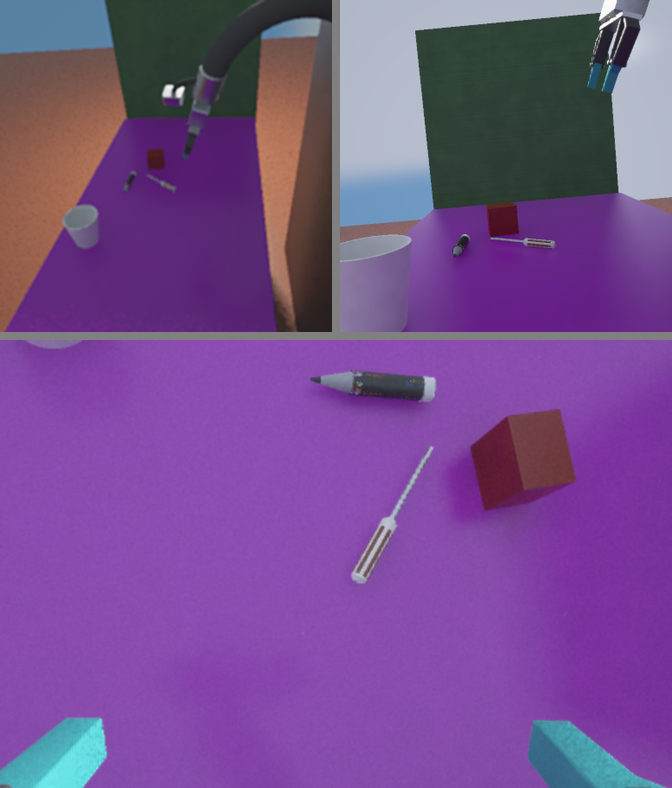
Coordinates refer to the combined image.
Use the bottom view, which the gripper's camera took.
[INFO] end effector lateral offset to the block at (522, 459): 14.8 cm right.
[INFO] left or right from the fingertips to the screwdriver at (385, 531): Right.
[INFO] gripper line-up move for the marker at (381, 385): 4.9 cm right, 13.5 cm up.
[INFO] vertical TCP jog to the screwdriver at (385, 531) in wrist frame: 2.6 cm up.
